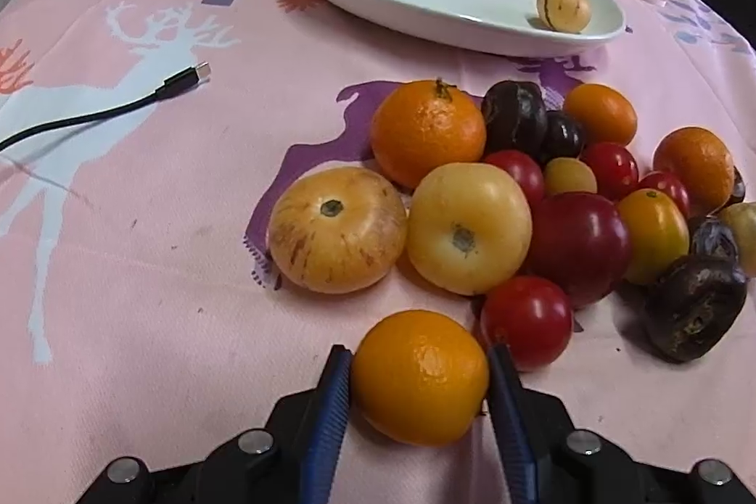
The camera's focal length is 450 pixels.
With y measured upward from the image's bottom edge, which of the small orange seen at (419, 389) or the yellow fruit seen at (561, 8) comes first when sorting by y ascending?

the small orange

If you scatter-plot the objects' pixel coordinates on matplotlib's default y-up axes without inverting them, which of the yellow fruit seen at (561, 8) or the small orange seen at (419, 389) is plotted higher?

the small orange

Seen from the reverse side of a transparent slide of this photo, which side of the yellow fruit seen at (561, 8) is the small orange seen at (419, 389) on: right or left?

right

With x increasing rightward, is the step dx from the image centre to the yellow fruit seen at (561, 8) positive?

yes

